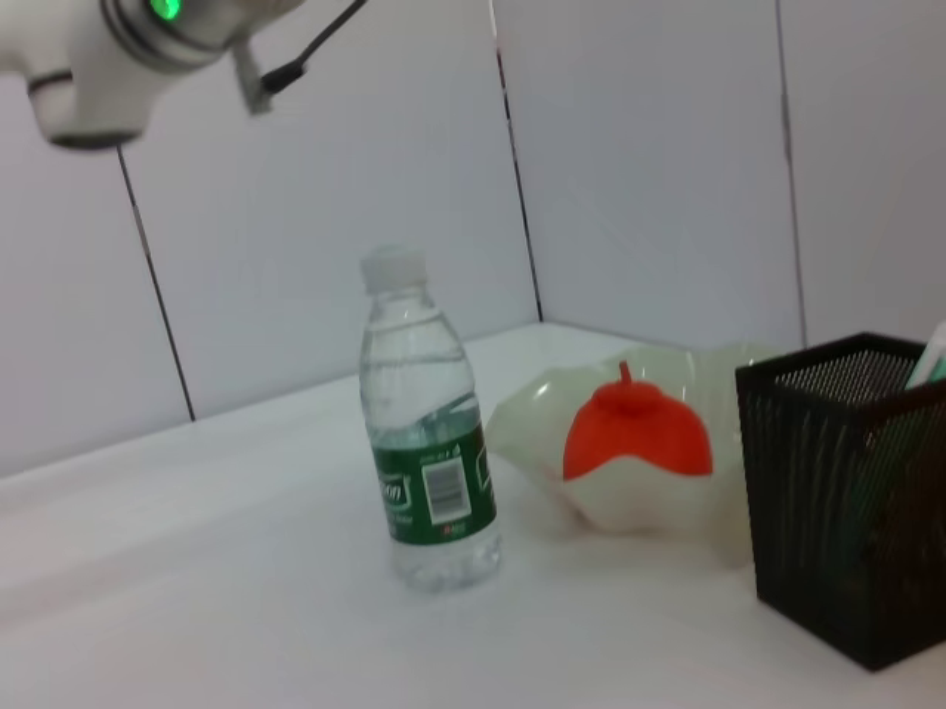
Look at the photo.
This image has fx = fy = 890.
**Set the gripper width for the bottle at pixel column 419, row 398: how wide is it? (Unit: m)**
0.058 meters

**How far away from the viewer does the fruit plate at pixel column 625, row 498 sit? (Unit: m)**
0.459 meters

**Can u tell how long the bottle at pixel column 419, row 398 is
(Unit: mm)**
179 millimeters

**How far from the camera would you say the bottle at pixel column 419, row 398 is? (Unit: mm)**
443 millimeters

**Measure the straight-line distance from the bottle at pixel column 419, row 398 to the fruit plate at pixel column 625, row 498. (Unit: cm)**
11.8 centimeters

